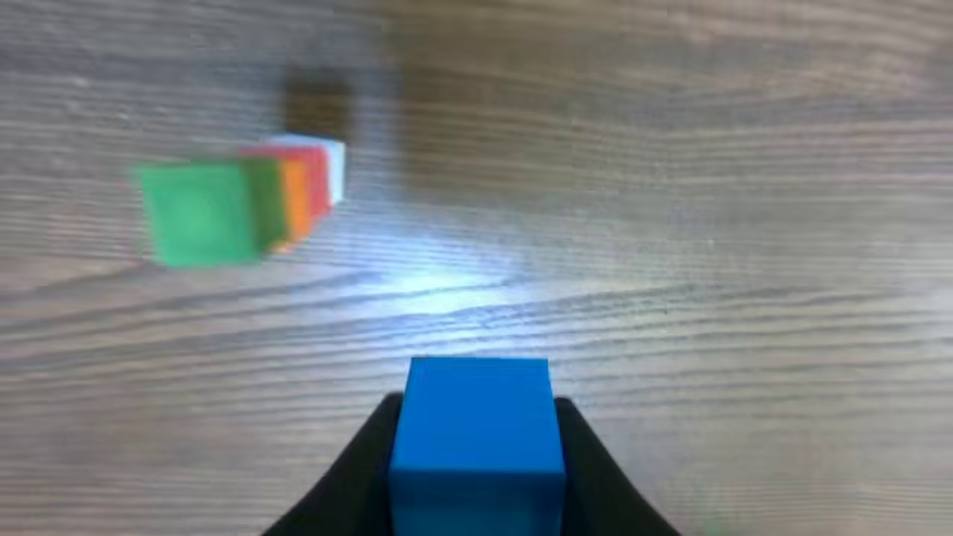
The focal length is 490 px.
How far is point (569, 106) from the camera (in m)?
0.214
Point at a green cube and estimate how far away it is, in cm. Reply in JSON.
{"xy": [213, 198], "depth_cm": 12.3}
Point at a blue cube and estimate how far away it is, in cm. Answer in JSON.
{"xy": [478, 469], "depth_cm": 6.9}
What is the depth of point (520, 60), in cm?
20.8
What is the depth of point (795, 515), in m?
0.289
